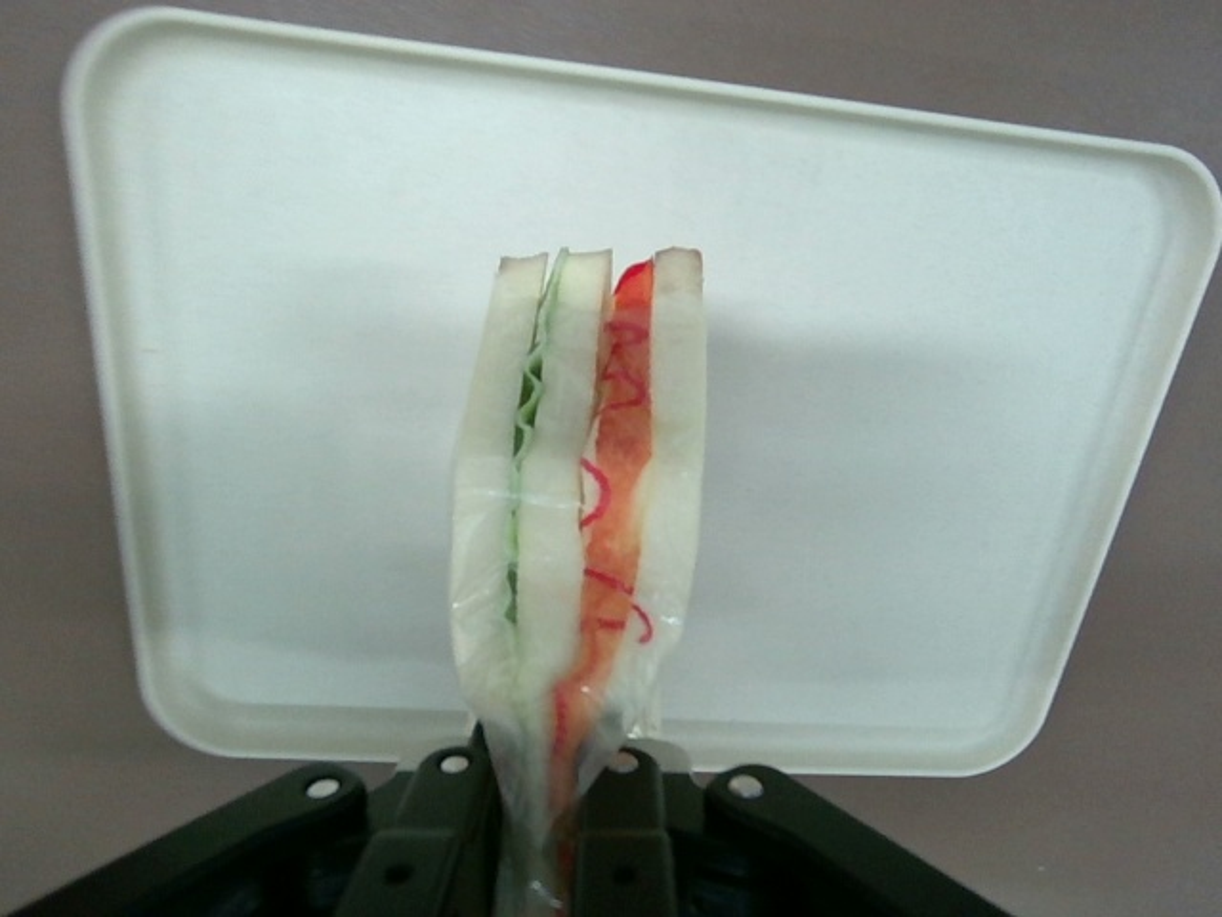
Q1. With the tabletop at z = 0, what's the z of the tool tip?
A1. The drop is 13 centimeters.

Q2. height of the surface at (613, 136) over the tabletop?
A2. It's 0 centimeters up.

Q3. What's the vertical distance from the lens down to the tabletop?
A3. It's 26 centimeters up.

